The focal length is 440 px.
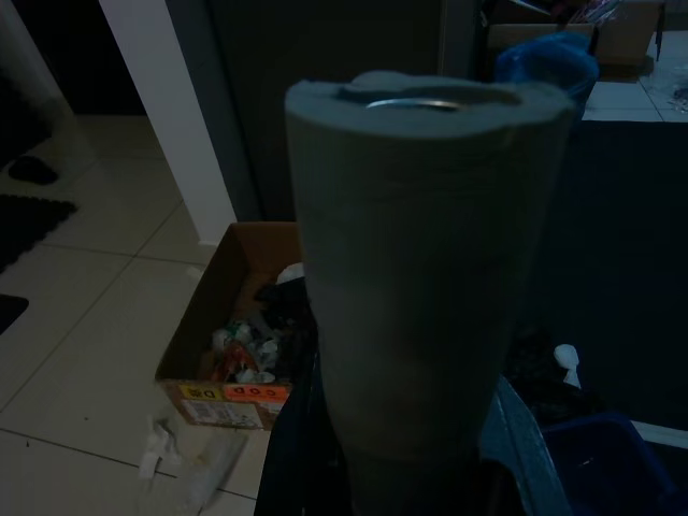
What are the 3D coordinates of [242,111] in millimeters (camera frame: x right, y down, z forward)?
(-248, -348, 1046)

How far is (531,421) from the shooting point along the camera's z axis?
78 millimetres

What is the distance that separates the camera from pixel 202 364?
98.3 cm

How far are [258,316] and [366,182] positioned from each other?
1.07 meters

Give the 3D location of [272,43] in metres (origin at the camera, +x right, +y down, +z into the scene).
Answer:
(-0.156, -0.448, 0.920)

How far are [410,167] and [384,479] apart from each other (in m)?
0.05

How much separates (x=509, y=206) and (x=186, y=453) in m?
1.00

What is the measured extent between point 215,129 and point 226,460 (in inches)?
28.11

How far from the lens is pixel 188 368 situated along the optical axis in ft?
3.09

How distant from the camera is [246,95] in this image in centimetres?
101.3

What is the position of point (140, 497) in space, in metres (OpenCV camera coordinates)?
(-0.402, 0.464, 0.857)

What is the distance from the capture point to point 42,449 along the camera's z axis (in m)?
0.95

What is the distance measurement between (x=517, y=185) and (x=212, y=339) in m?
1.04

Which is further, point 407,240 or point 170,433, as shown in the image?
point 170,433

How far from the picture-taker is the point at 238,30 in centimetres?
91.5

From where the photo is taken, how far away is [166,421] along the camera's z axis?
0.96m

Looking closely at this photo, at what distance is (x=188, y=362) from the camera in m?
0.94

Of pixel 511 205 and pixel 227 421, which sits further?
pixel 227 421

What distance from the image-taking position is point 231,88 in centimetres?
101.0

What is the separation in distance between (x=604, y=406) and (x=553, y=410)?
0.345 feet

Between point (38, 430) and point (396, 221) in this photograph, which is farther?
point (38, 430)
